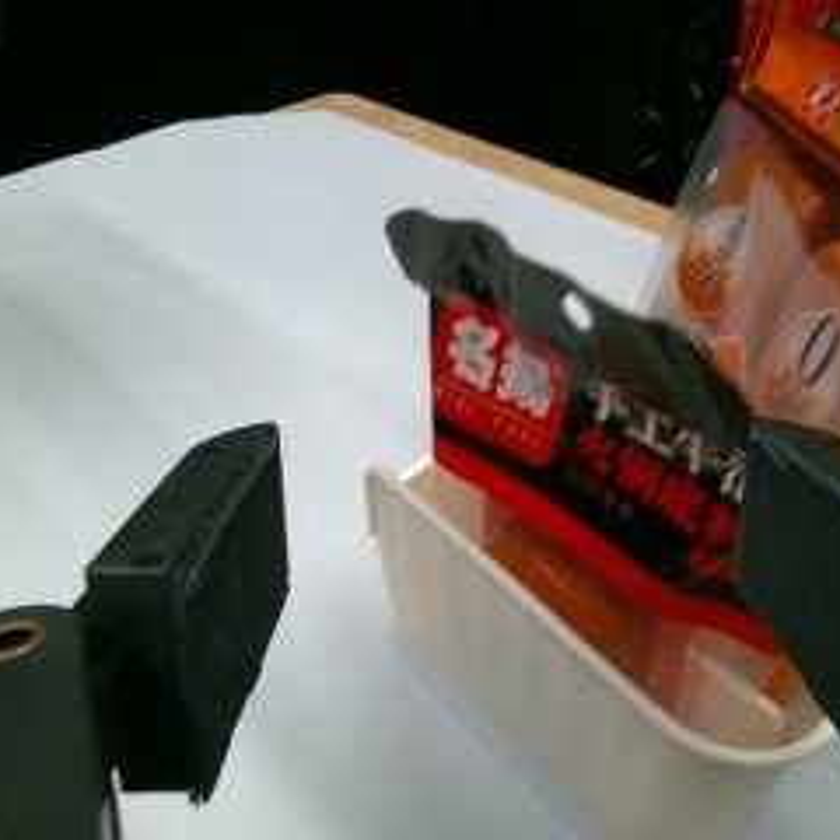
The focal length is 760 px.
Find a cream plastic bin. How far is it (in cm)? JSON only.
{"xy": [659, 778], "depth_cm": 17.3}
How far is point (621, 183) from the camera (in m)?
1.740
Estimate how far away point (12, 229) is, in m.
0.508
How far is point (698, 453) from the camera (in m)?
0.148
